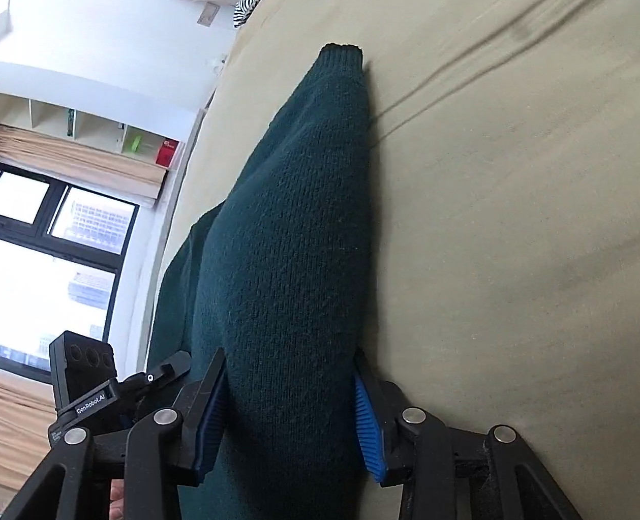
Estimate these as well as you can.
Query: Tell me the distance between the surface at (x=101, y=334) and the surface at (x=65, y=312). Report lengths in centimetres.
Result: 40.2 centimetres
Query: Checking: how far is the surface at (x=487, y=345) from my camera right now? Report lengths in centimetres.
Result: 8.4 centimetres
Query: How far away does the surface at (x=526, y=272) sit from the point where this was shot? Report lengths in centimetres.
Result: 7.9 centimetres
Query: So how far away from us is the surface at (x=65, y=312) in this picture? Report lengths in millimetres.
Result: 2071 millimetres
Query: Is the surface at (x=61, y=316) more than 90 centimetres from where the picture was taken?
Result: Yes
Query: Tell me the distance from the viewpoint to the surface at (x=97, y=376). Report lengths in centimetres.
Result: 23.9 centimetres
